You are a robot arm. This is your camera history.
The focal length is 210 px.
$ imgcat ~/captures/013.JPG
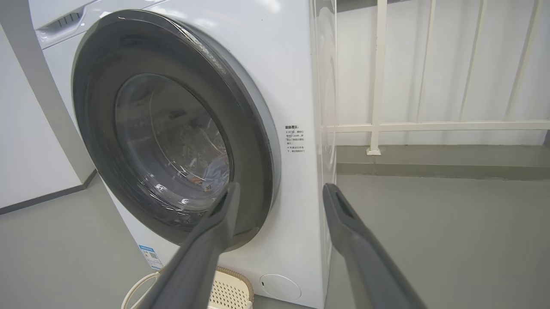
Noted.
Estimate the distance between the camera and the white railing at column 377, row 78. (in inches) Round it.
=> Around 36 in
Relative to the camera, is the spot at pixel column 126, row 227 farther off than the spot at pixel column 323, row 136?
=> Yep
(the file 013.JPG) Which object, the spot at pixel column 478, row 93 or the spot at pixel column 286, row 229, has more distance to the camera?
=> The spot at pixel column 478, row 93
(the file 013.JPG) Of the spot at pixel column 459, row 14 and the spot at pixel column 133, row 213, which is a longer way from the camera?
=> The spot at pixel column 459, row 14
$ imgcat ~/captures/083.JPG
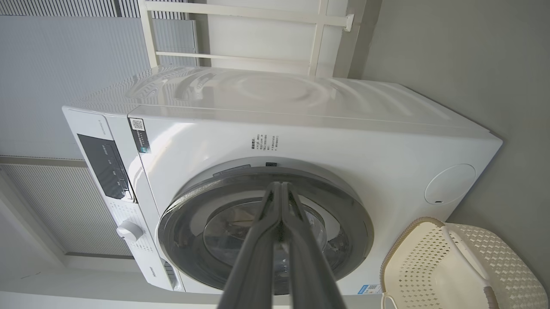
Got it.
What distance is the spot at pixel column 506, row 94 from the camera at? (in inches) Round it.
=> Around 14 in
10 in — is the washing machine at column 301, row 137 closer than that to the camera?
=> Nope
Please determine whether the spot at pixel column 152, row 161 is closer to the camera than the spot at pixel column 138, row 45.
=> Yep
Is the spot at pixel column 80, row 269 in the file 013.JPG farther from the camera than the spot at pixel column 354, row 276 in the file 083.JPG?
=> Yep
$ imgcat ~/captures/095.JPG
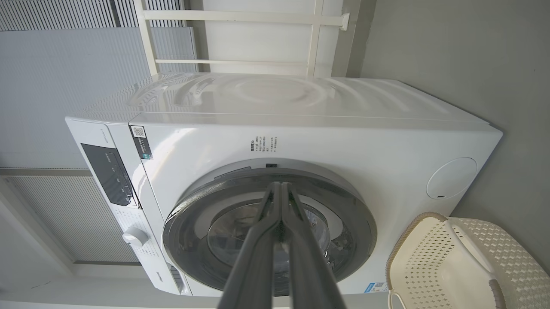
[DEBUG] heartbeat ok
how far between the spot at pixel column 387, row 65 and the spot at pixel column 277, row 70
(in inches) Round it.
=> Around 20 in
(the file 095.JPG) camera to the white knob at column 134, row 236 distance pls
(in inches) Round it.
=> Around 18 in
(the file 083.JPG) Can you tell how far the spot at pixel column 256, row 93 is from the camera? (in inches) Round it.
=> Around 18 in
